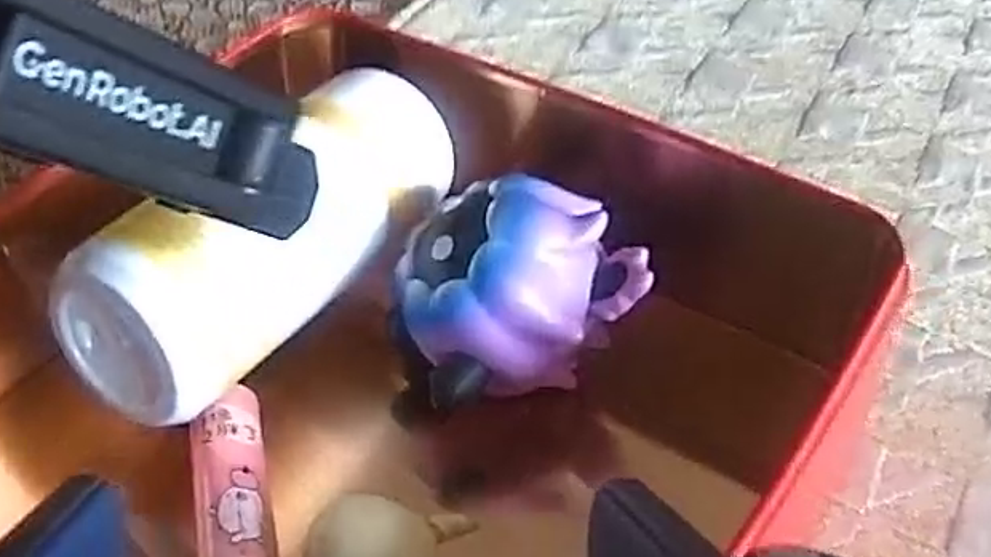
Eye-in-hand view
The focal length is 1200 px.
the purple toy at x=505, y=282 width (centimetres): 5.9
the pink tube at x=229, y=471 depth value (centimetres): 25.6
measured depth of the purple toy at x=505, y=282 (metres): 0.258
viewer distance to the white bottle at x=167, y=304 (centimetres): 24.3
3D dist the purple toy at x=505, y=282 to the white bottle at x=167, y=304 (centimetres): 7.3
